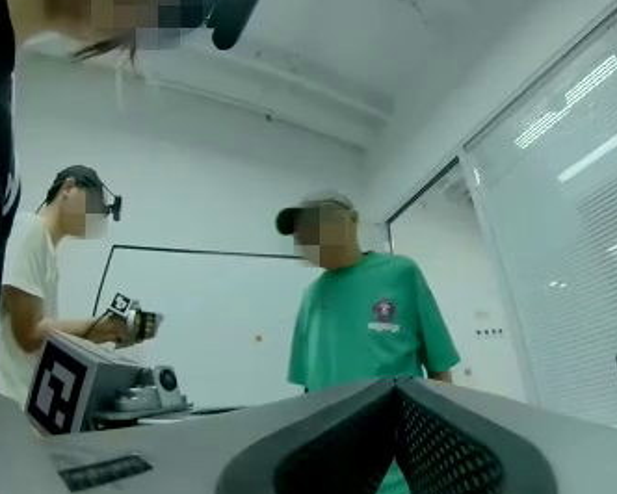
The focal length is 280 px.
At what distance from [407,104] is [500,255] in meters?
1.675

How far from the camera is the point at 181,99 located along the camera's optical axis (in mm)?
2375

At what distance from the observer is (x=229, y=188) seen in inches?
83.41

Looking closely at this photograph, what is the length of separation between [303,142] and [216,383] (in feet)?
6.563

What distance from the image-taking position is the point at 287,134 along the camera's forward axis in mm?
2505

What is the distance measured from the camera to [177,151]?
84.32 inches

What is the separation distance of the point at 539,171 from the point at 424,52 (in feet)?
5.811

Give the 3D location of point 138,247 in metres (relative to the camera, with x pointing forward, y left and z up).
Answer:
(1.650, 1.002, -0.010)

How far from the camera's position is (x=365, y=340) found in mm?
709

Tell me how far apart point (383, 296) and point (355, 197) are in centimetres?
167.8

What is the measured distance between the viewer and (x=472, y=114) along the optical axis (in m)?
1.393

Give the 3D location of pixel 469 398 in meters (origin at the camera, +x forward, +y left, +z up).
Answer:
(0.079, -0.051, -0.054)

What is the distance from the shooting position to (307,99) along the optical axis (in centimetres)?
252.6

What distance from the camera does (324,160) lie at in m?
2.441

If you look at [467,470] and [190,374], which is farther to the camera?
[190,374]

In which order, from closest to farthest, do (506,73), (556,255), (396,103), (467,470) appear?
(467,470) < (556,255) < (506,73) < (396,103)

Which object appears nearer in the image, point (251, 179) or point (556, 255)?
point (556, 255)

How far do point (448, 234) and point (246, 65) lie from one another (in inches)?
92.86

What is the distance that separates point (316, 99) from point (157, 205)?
1657mm

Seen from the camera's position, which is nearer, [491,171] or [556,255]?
[556,255]

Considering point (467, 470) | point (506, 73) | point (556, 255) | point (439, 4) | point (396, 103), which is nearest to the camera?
point (467, 470)

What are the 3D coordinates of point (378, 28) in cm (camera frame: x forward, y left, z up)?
(196.1, -46.9, 184.8)

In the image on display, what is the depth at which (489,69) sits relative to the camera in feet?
4.248
